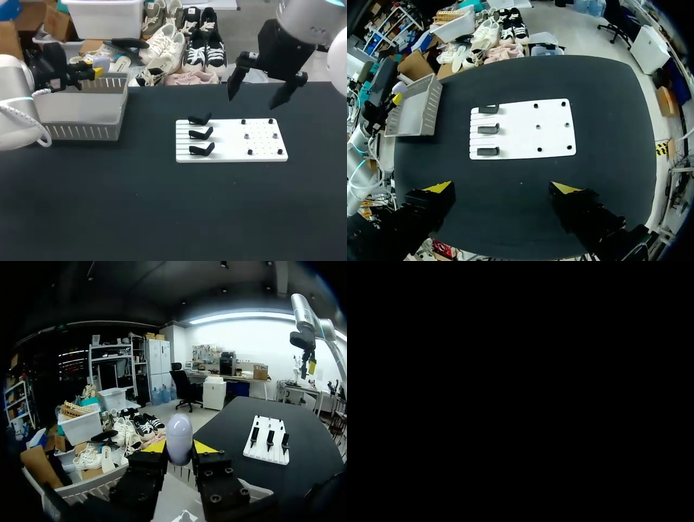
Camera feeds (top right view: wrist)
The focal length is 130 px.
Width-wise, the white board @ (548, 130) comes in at 16 cm.
